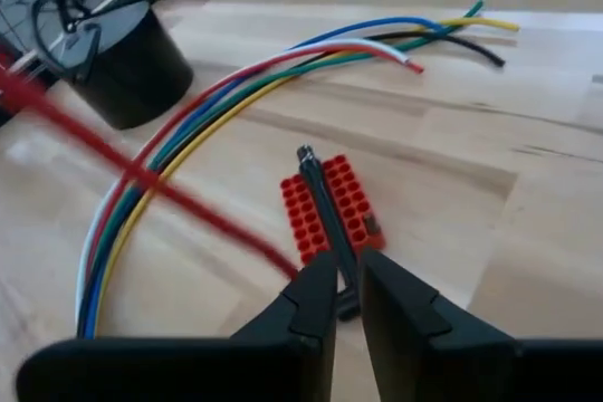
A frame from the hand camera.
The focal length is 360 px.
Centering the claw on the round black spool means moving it 17.4 cm to the left and 4.0 cm up.
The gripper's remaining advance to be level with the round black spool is 24.1 cm.
